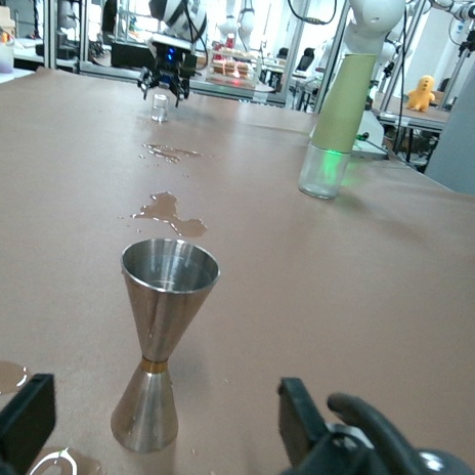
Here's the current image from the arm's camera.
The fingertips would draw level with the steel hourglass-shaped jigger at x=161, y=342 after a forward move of 37 millimeters.
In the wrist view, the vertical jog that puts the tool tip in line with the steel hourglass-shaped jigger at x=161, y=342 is 11 millimeters up.
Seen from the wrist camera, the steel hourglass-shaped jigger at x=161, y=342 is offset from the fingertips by 6 millimeters to the left.
